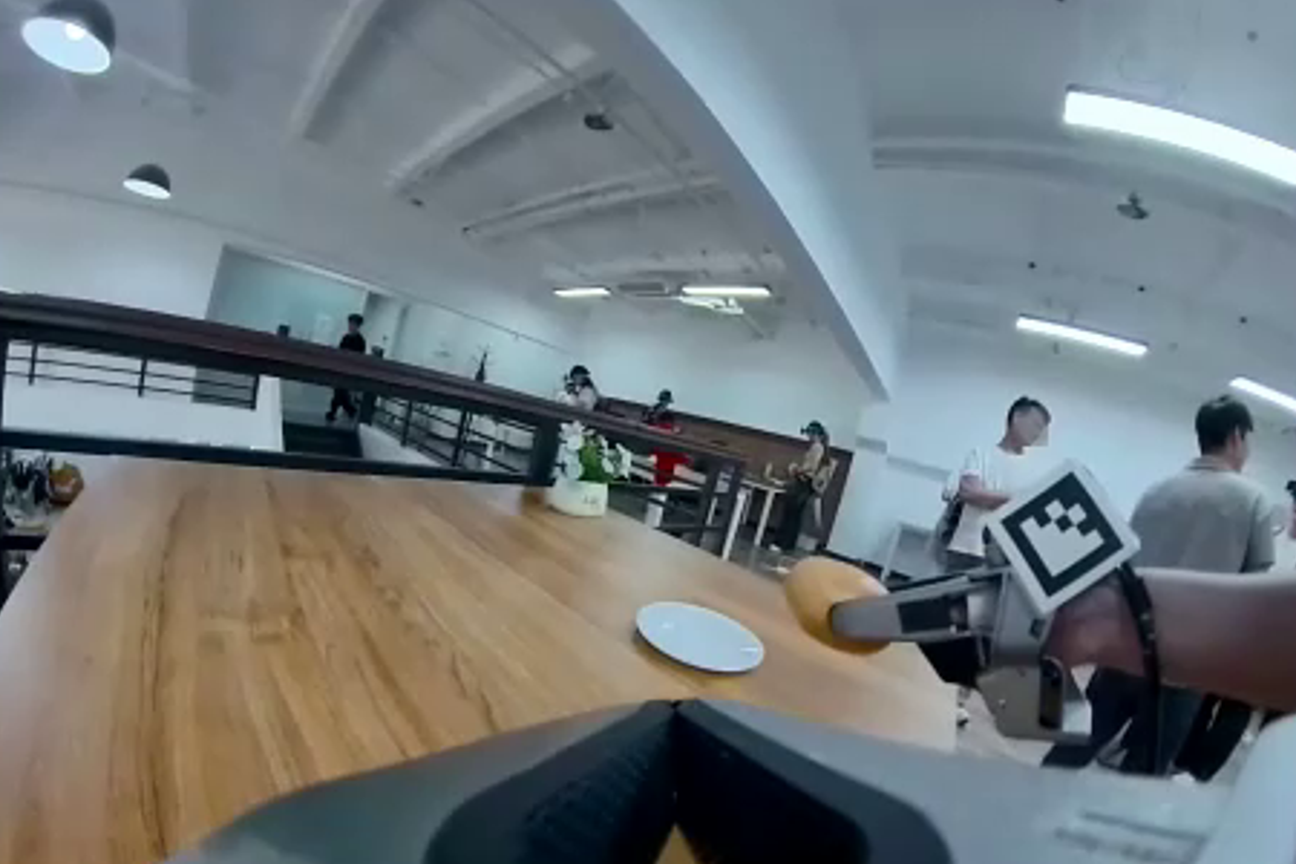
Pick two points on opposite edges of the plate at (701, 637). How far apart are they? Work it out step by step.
True size ≈ 15.3 cm
Edge pixels: (634, 618), (760, 660)
Size in the image = √((760 − 634)² + (660 − 618)²) = 133 px
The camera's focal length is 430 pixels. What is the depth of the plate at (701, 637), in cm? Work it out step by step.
Distance from the camera = focal length × true size ÷ size in the image = 430 × 15.3 ÷ 133 = 49.5 cm
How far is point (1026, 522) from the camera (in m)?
0.210
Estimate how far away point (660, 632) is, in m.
0.476
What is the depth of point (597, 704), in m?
0.329
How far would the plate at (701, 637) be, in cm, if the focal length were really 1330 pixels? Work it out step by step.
Distance from the camera = focal length × true size ÷ size in the image = 1330 × 15.3 ÷ 133 = 153.0 cm
